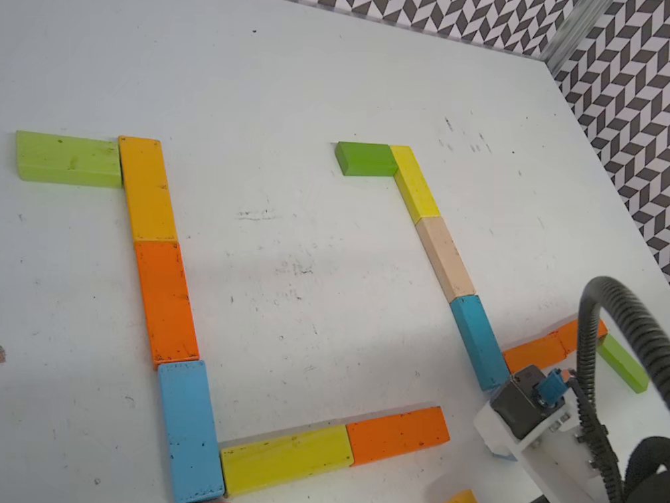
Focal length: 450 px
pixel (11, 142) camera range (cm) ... 36.2
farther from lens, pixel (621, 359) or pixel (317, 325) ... pixel (621, 359)
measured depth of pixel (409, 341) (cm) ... 39.9
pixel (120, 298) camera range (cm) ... 32.7
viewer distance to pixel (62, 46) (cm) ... 42.8
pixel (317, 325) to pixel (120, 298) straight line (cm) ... 14.6
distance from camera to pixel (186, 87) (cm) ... 45.8
